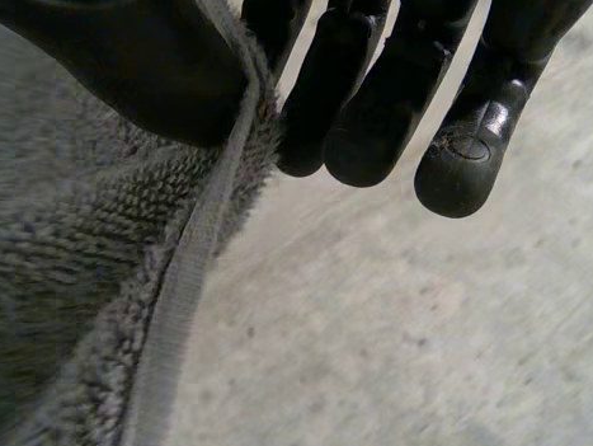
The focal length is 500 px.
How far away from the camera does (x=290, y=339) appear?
54.2cm

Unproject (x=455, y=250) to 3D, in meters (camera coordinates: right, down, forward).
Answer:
(0.186, 0.033, 0.586)

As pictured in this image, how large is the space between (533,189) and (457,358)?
0.240m

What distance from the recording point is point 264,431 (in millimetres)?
503

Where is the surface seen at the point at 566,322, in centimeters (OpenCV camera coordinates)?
(29.8, 10.9, 55.0)

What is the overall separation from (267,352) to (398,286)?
0.536 feet

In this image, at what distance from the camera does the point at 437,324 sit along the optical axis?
1.803 feet

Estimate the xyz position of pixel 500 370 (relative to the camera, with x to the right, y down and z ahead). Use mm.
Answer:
(216, 155, 528)

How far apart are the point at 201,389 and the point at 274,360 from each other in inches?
3.22

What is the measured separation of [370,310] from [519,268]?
0.183 meters

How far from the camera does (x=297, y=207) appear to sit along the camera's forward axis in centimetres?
61.2

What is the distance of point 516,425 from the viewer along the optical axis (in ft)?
1.657

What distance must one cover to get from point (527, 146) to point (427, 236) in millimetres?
194

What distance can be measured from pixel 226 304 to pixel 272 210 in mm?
127

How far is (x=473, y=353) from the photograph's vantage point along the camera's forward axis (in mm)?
536

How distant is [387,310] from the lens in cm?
55.6

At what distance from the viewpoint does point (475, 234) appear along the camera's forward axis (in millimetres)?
596

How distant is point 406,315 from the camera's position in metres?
0.554
